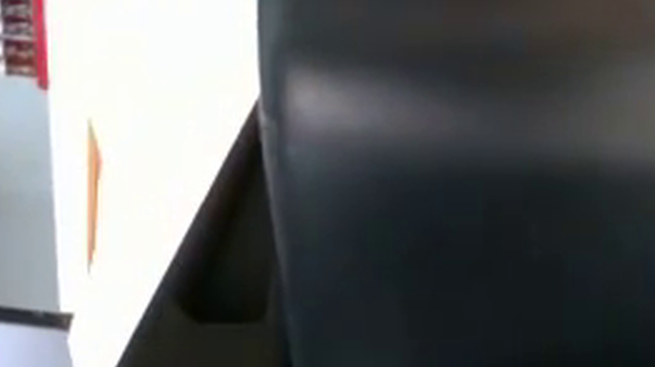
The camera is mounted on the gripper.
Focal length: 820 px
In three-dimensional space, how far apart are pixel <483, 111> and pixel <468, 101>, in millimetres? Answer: 1
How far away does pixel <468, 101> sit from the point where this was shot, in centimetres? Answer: 5.0
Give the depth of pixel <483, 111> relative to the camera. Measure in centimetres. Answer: 5.0
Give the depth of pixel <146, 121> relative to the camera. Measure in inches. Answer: 14.1
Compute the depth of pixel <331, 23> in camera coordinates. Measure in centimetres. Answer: 5.0
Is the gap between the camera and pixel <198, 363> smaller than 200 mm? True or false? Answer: True
